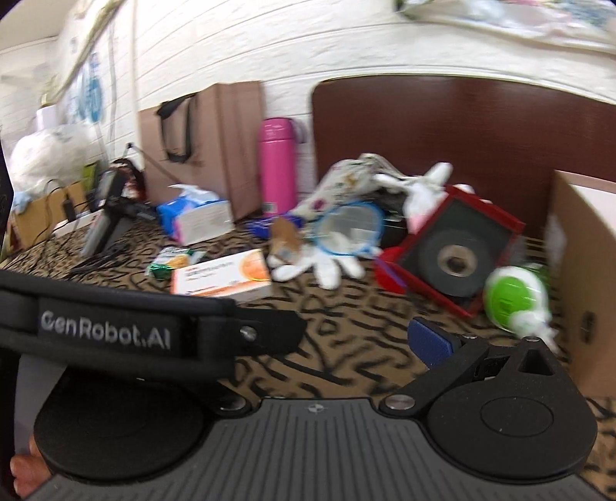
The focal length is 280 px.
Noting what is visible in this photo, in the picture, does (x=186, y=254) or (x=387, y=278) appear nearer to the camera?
(x=387, y=278)

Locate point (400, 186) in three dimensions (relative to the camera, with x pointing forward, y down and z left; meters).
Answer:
(0.361, -0.082, -0.111)

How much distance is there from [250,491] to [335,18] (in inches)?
21.55

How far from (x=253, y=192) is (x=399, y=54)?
1.173ft

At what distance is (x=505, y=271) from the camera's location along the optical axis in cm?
21.5

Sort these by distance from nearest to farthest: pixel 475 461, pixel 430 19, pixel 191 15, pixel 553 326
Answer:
pixel 475 461, pixel 553 326, pixel 430 19, pixel 191 15

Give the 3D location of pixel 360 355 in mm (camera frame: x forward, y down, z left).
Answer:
(220, 86, -36)

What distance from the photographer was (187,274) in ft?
1.03

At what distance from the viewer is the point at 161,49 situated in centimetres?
58.0

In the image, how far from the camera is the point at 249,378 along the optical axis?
20.7 centimetres

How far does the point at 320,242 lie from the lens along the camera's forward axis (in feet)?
1.25

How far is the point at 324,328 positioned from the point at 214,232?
0.988 ft

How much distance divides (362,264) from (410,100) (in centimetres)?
24.8

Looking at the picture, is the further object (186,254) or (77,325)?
(186,254)

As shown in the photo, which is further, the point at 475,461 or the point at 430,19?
the point at 430,19

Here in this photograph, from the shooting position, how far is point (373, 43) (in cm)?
36.7

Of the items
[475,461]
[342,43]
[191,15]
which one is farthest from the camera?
[191,15]

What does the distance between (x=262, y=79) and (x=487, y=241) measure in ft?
1.58

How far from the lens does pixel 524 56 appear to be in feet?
0.85

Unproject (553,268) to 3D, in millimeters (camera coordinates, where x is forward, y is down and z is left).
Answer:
(266, 23, -294)

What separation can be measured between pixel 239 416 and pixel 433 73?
437 millimetres

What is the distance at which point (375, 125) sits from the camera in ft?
1.35

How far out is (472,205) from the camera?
0.31 m
